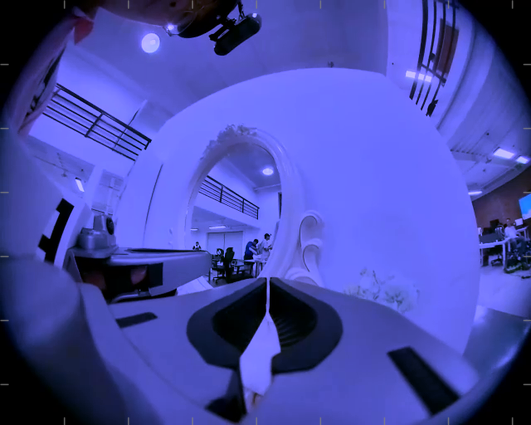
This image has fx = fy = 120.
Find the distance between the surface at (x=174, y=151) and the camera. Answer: 88 cm.
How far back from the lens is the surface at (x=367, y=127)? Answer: 29 cm.
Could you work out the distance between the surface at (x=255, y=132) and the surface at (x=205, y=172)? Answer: 30 cm.
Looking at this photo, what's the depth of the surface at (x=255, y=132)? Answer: 41 cm.
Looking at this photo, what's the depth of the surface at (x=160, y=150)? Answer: 117 cm.
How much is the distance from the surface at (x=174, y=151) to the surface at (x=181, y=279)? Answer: 123 cm.
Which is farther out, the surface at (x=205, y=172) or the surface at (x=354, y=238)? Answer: The surface at (x=205, y=172).
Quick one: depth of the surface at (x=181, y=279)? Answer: 9 cm.
